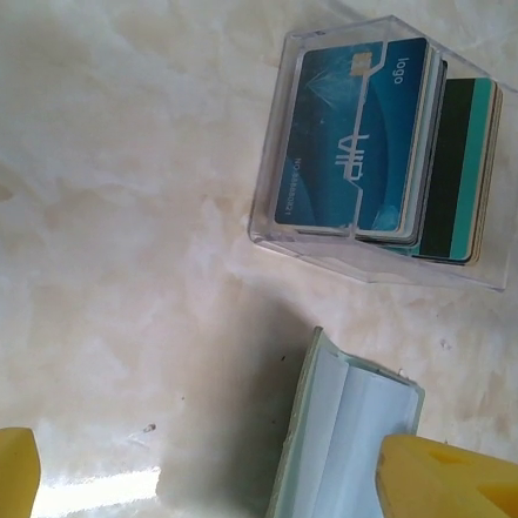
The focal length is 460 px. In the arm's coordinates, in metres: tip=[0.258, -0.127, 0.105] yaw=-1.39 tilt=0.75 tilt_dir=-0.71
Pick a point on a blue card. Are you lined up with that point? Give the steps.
Blue card: at (315, 190)
Spot straight below the gripper: (58, 374)
Offset right in the image ≈ 0.104 m
Offset up in the image ≈ 0.075 m
Image right, in the arm's axes = (cos(yaw), sin(yaw)) = (cos(-1.39), sin(-1.39)) = (0.180, -0.984)
Image up, in the arm's axes = (-sin(yaw), cos(yaw)) = (0.984, 0.180)
Move = offset right · image right + offset up · image up = 0.104 · (0.180, -0.984) + 0.075 · (0.984, 0.180) = (0.093, -0.089) m
New position = tip + move = (0.258, -0.127) + (0.093, -0.089) = (0.351, -0.216) m
Length of the move = √(0.093² + (-0.089)²) = 0.129 m
Lined up (within 0.02 m)? 0.129 ≥ 0.02, so no
